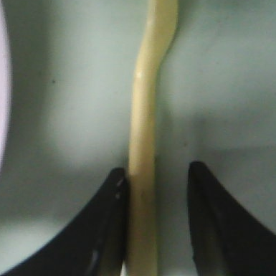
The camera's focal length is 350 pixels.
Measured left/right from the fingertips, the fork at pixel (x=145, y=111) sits 0.6 centimeters left.
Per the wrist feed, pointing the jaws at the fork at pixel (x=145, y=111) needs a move up.
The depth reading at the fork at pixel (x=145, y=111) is 11.3 centimeters.
